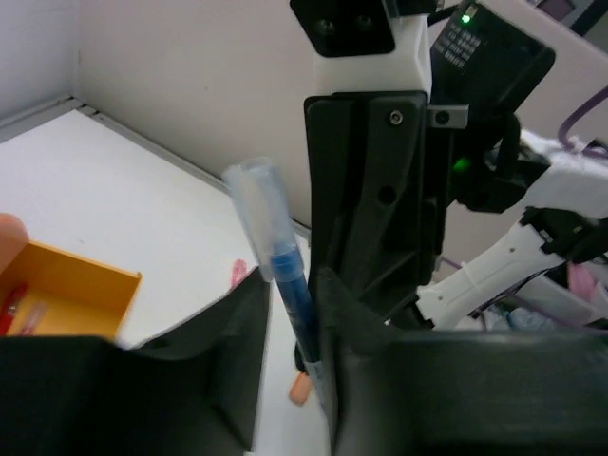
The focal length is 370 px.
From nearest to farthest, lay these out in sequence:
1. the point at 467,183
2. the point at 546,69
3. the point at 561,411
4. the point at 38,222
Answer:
the point at 561,411 < the point at 546,69 < the point at 467,183 < the point at 38,222

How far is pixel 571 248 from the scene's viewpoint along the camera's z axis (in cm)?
43.9

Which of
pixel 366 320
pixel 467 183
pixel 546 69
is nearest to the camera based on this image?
pixel 366 320

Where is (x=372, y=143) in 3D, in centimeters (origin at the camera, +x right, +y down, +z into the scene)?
(2.9, -3.8, 16.6)

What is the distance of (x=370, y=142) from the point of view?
0.544 feet

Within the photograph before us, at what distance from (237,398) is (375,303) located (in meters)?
0.113

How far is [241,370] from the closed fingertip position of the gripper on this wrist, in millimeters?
60

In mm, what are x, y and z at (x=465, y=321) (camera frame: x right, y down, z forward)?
(371, 220, 873)

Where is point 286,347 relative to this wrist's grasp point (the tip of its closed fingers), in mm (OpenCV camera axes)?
(-28, 177, 462)

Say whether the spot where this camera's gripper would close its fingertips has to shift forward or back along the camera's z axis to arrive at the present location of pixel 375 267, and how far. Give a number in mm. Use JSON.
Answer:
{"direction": "forward", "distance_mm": 32}

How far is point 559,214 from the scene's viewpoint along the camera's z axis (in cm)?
44.6

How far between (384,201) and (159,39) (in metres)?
0.743

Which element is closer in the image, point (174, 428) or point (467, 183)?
point (174, 428)

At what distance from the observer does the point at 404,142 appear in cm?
16.1

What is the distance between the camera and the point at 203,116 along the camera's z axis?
81.1 centimetres

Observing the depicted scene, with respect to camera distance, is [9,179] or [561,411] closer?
[561,411]

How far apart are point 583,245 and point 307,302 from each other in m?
0.434

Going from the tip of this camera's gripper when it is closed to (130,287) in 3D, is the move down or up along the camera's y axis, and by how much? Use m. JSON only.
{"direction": "down", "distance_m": 0.043}

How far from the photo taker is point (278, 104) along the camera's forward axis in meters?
0.761

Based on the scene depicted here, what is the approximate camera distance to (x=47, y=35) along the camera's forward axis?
2.215 ft

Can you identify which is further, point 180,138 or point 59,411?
point 180,138

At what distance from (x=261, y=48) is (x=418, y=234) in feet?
2.085

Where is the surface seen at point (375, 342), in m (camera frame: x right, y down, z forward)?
(0.013, 0.023, 0.074)

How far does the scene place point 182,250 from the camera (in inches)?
25.47

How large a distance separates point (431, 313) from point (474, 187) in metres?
0.318

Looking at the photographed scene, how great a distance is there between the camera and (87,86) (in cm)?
82.4

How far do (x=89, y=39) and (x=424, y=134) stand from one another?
0.844 metres
